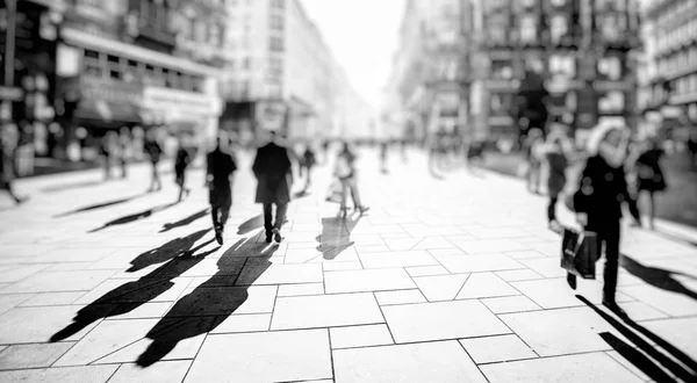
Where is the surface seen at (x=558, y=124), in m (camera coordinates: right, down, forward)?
(20.98, -6.68, 38.56)

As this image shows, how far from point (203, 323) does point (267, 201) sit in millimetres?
2665

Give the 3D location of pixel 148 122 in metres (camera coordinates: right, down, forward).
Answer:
(-11.50, -3.97, 22.11)

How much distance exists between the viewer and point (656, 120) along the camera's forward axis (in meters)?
42.0

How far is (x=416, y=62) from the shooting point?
5775cm

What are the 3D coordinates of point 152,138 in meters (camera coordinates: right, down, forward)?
(-6.27, -1.69, 12.34)

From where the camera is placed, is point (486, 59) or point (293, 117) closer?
point (486, 59)

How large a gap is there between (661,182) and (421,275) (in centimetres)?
600

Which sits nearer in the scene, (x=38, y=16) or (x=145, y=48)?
(x=38, y=16)

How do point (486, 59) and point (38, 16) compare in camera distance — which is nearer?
point (38, 16)

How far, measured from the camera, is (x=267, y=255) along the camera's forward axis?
5152 mm

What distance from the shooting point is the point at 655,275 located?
15.1 ft

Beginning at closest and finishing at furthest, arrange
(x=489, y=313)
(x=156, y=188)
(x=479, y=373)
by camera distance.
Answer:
1. (x=479, y=373)
2. (x=489, y=313)
3. (x=156, y=188)

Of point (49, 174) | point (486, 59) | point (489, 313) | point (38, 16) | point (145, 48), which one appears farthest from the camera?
point (486, 59)

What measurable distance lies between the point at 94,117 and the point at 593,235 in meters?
21.9

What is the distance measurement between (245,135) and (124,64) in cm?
1851

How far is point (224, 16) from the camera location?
1143 inches

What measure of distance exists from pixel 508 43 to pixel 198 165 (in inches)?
1290

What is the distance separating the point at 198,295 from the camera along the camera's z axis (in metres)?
3.82

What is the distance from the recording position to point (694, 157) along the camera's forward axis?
15.4 metres

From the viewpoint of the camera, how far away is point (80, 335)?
3.02m

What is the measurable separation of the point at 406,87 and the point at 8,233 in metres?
67.4

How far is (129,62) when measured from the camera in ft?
70.4
